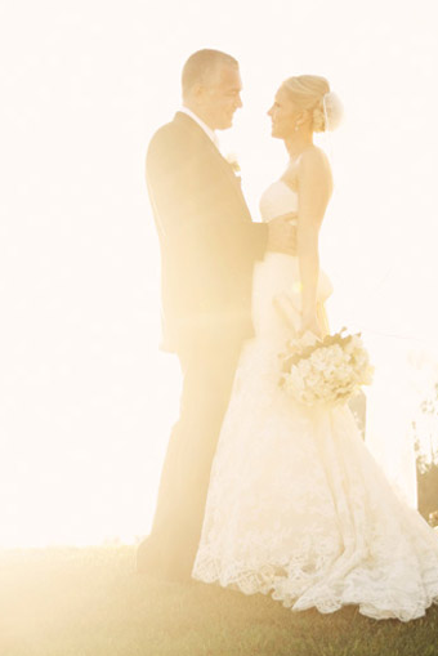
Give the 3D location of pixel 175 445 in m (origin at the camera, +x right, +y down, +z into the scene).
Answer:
(-0.34, 0.92, 6.81)

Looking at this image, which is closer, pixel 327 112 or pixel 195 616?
pixel 195 616

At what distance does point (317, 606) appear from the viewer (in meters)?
5.38

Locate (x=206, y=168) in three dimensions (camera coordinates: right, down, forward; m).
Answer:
(-0.10, -1.24, 6.72)

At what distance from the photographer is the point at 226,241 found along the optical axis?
6.69m

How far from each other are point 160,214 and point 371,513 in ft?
9.19

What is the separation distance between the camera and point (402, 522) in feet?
20.6

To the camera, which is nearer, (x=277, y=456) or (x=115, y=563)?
(x=277, y=456)

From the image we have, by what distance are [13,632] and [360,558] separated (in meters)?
2.36

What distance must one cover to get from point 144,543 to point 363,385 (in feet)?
7.04

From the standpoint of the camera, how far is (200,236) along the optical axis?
6.68 m

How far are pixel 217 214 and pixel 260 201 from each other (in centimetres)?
49

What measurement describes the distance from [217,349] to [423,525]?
2.02 m

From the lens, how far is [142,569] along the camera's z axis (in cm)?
691

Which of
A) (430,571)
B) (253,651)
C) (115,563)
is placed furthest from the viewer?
(115,563)

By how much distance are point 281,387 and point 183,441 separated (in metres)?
0.89

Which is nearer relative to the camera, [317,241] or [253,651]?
[253,651]

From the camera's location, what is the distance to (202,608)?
5.80m

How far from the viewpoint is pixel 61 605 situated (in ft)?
20.8

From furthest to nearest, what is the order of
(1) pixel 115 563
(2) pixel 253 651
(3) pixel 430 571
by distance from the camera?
(1) pixel 115 563
(3) pixel 430 571
(2) pixel 253 651

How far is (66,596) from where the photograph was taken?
6589 mm

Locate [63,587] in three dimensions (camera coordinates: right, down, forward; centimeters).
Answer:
(-124, 207, 693)

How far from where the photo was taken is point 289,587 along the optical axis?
5.78 meters
